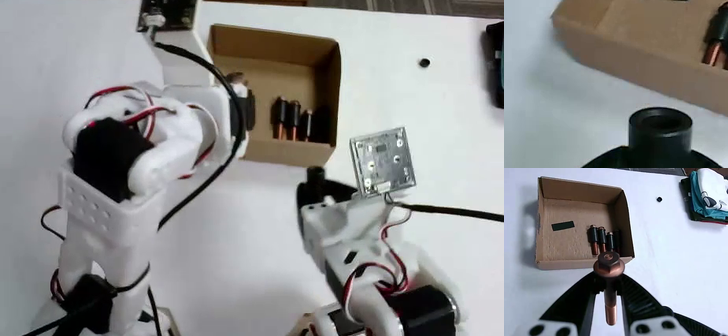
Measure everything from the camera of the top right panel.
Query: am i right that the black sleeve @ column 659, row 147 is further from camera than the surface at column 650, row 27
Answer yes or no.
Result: No.
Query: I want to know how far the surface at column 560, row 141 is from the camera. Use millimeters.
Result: The depth is 328 mm.
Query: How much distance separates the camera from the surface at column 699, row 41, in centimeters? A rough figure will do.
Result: It's roughly 35 cm from the lens.
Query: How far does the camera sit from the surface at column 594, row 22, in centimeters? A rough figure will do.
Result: I'd estimate 37 cm.
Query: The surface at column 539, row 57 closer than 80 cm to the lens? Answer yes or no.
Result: Yes.
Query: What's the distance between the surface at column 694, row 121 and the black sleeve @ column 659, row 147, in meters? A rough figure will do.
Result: Looks like 0.20 m.
